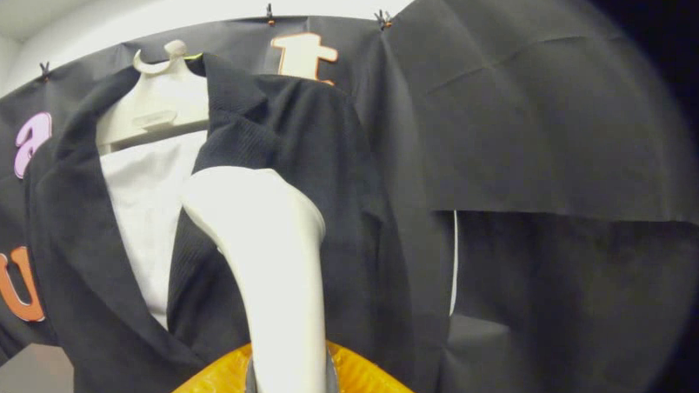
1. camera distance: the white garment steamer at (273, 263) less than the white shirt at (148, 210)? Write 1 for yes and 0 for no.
1
